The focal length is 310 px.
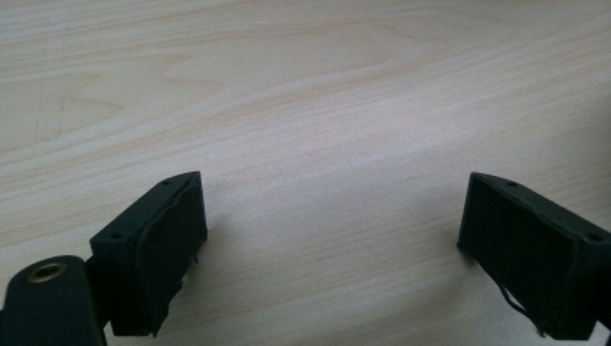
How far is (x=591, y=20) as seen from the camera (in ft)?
0.49

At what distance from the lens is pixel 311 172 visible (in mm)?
111

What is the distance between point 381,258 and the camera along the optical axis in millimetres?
98

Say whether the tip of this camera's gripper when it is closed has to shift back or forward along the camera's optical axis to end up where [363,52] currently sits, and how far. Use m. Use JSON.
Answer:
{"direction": "forward", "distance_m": 0.027}

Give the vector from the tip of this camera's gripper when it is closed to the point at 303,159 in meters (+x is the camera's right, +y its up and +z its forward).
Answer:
(-0.011, 0.011, 0.001)

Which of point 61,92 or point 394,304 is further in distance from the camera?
point 61,92

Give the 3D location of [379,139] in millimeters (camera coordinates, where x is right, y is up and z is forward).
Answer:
(29, 12, 118)

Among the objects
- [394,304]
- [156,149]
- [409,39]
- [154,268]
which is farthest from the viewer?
[409,39]

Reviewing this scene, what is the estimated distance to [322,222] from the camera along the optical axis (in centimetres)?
10.3

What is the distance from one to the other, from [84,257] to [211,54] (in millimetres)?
94

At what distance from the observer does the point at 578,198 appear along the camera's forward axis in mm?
106

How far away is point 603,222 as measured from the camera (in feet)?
0.33

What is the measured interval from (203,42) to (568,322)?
0.16m

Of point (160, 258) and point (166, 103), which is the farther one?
point (166, 103)

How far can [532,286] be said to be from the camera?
0.221ft

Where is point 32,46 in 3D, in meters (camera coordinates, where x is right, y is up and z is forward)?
(-0.125, 0.058, 0.142)

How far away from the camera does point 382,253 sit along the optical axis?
98 millimetres

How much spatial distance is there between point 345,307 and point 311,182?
0.136 feet

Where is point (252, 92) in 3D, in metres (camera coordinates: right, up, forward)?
(-0.021, 0.033, 0.128)

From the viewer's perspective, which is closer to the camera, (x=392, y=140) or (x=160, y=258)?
(x=160, y=258)

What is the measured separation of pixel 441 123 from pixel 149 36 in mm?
136

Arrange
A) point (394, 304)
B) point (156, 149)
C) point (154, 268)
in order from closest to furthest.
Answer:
1. point (154, 268)
2. point (394, 304)
3. point (156, 149)

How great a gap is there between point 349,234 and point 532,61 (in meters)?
0.12

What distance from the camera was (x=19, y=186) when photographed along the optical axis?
0.356 ft

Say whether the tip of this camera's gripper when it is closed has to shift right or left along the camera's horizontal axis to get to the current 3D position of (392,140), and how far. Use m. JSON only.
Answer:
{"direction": "right", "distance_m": 0.023}

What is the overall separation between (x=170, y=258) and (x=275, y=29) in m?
0.12

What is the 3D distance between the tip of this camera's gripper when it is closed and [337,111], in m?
0.03
